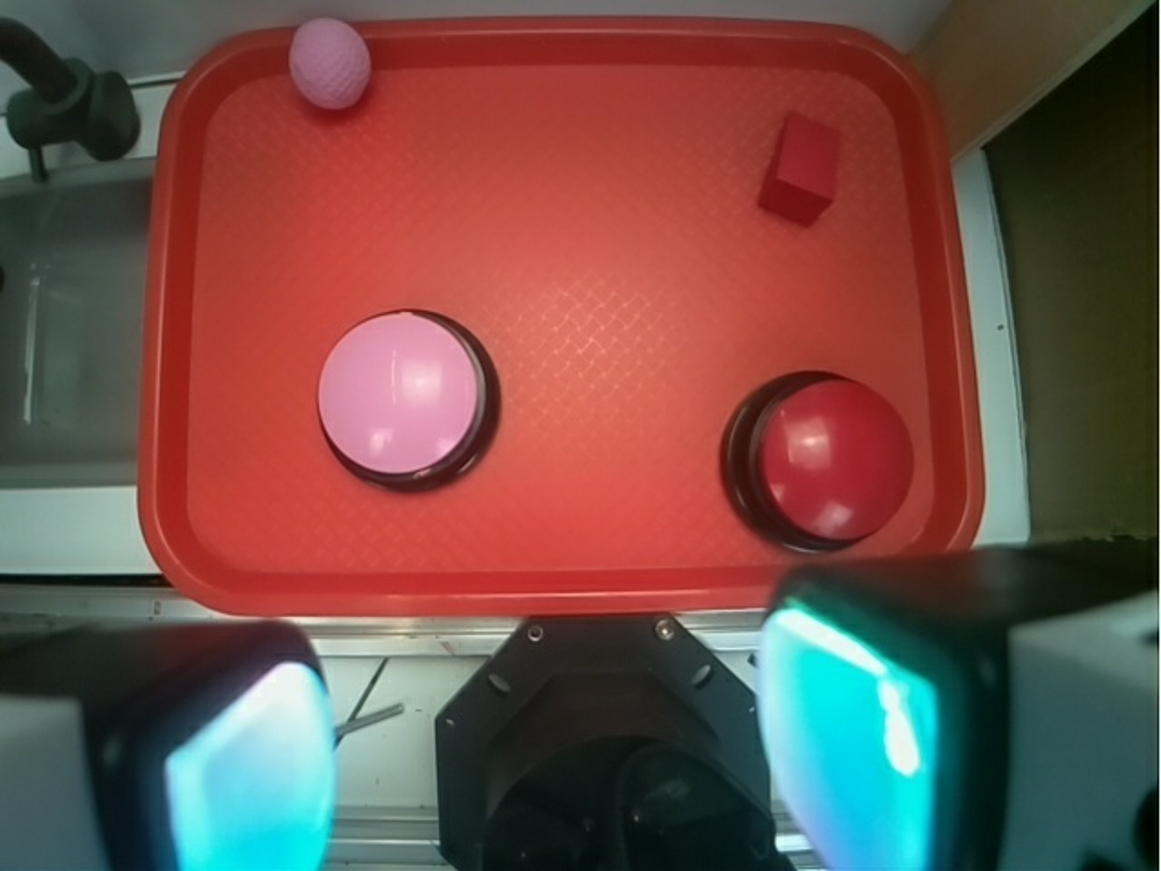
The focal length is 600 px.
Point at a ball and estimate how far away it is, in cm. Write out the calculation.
Position in the image: (331, 62)
Edges: (289, 64), (370, 64)
Span in pixels = 370 - 289 = 81 px
Actual span ≈ 4.2 cm
Distance = focal length * actual span / span in pixels = 600 * 4.2 / 81 = 31.1 cm
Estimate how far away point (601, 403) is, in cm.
29.9
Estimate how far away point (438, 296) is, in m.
0.30
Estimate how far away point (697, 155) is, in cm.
31.1
